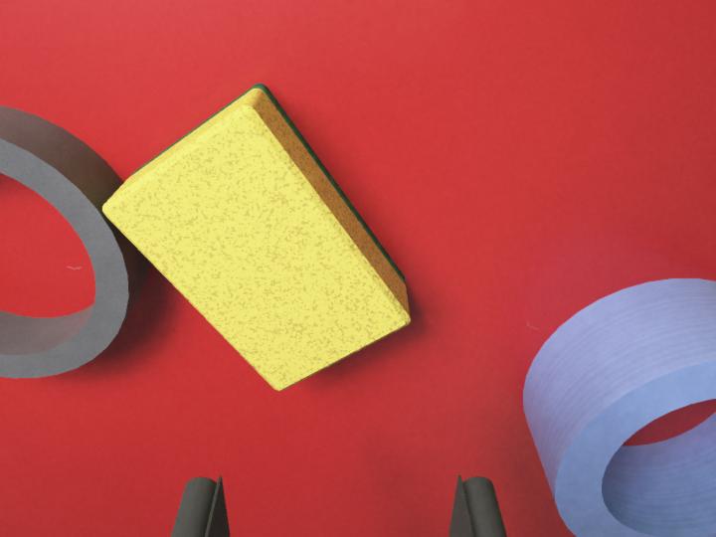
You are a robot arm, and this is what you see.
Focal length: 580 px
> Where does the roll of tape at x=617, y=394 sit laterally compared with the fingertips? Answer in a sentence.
It comes to 3.7 inches right.
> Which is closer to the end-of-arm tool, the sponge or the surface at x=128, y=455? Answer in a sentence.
It would be the sponge.
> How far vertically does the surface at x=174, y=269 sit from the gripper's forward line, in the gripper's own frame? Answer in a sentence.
I'd say 0.5 inches up.
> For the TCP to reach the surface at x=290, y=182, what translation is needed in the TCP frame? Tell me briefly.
Looks like 0.6 inches left, 1.7 inches up and 3.1 inches forward.
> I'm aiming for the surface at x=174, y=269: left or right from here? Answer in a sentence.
Pretty sure it's left.
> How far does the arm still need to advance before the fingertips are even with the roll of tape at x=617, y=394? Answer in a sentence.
That'd be 2.5 inches.
